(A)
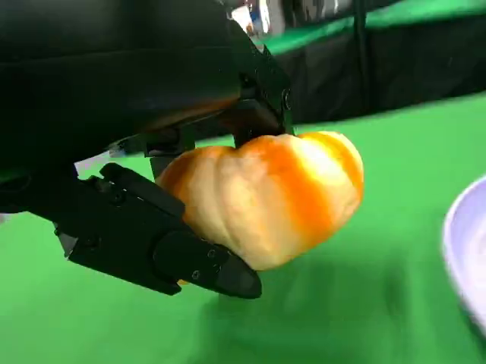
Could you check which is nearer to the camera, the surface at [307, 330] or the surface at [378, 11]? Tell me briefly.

Pretty sure it's the surface at [307, 330].

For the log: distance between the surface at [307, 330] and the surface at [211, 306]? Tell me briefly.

Somewhere around 2.4 in.

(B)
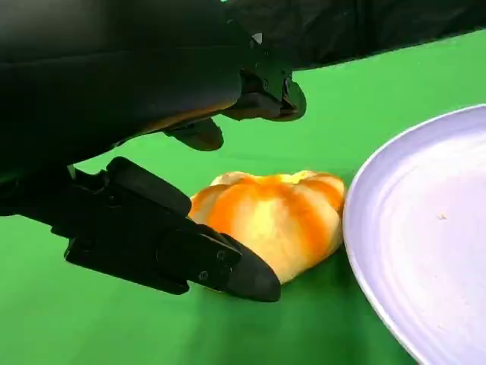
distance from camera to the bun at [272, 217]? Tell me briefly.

Close to 5.9 in.

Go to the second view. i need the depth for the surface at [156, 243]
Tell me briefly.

I'd estimate 3.6 in.

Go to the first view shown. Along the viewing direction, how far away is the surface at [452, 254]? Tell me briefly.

Maybe 5.0 in.

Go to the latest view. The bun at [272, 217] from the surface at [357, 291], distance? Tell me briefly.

About 2.2 in.

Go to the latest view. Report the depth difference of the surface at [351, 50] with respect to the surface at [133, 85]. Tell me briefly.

22.7 in more distance.

